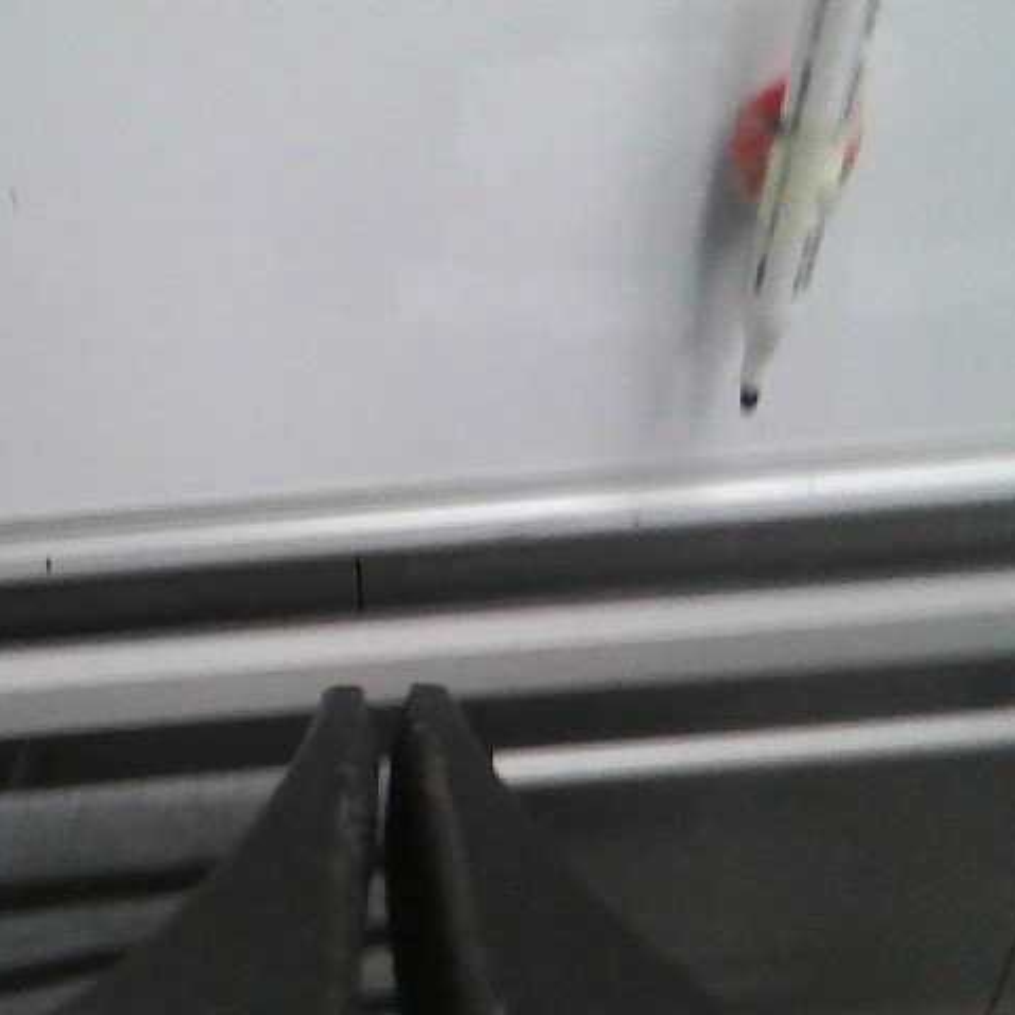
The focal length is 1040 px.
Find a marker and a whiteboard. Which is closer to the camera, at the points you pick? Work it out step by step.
Marker: pixel (819, 125), depth ≈ 22.2 cm
Whiteboard: pixel (115, 254), depth ≈ 25.6 cm
Comparison: 22.2 < 25.6
Answer: marker
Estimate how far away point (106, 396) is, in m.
0.275
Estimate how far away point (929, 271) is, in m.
0.268
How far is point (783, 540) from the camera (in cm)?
31.4
